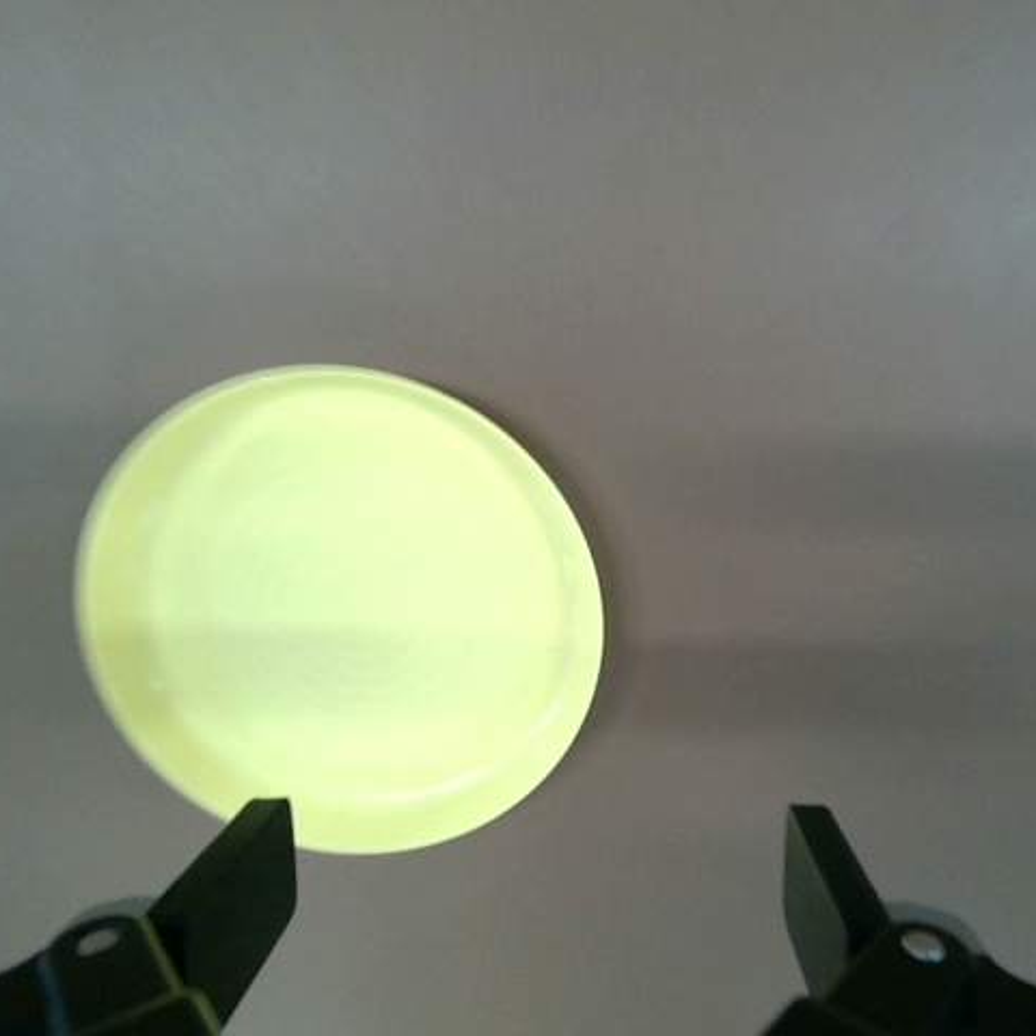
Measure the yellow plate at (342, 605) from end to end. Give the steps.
Physical size: about 18.8 cm
Opposite edges: (76, 609), (601, 609)
Size in the image = 601 - 76 = 525 px
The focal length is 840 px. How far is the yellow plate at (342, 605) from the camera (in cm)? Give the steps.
Depth = focal length * physical size / size in the image = 840 * 18.8 / 525 = 30.1 cm
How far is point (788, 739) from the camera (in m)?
0.326
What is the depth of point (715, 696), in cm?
32.1
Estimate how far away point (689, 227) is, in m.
0.280
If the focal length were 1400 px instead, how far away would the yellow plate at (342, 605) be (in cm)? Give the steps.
Depth = focal length * physical size / size in the image = 1400 * 18.8 / 525 = 50.1 cm
